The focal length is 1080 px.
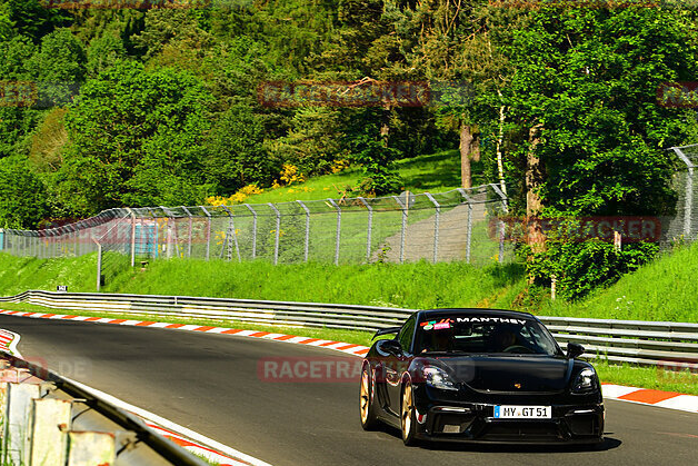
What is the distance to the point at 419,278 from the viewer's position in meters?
35.0

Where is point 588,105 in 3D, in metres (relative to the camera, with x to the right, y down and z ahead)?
(5.44, -2.90, 24.48)

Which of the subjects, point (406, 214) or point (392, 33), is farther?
point (392, 33)

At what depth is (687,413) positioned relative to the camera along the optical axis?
13961 millimetres

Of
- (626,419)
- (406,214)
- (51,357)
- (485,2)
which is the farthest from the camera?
(485,2)

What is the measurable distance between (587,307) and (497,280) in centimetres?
670

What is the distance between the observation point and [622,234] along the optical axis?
2485 cm

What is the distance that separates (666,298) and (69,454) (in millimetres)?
19702

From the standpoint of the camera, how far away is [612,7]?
2510cm

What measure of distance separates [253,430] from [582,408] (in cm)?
381

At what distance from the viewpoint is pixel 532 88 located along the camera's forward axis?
25.3 metres

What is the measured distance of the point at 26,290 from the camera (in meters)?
65.5

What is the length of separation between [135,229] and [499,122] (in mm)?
31783

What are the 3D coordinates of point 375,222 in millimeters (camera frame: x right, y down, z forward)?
(918, -351, 37945)

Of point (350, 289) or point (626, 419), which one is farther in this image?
point (350, 289)

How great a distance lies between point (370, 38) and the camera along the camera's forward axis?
236ft

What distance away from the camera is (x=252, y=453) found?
10.3 meters

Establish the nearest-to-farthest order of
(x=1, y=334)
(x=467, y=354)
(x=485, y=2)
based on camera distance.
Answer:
(x=467, y=354) < (x=1, y=334) < (x=485, y=2)

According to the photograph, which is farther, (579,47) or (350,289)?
(350,289)

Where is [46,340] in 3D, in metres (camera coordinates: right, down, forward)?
(-7.48, 2.66, 26.74)

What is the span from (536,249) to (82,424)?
22460 mm

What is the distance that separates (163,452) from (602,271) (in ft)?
72.4

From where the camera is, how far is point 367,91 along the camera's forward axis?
68.8m
